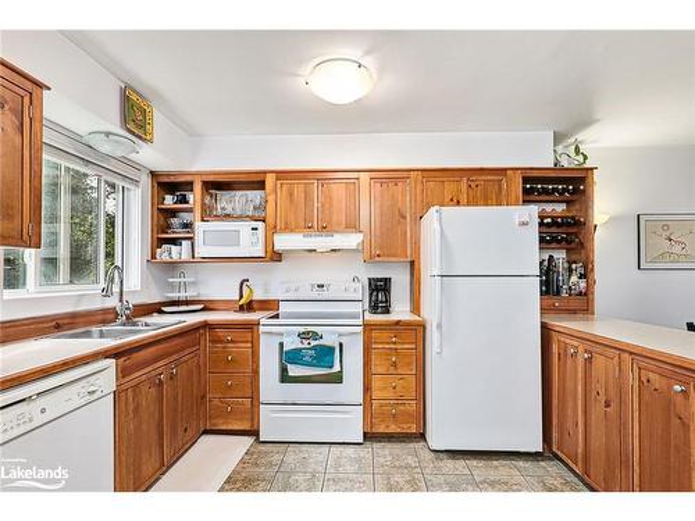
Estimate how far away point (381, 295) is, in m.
3.43
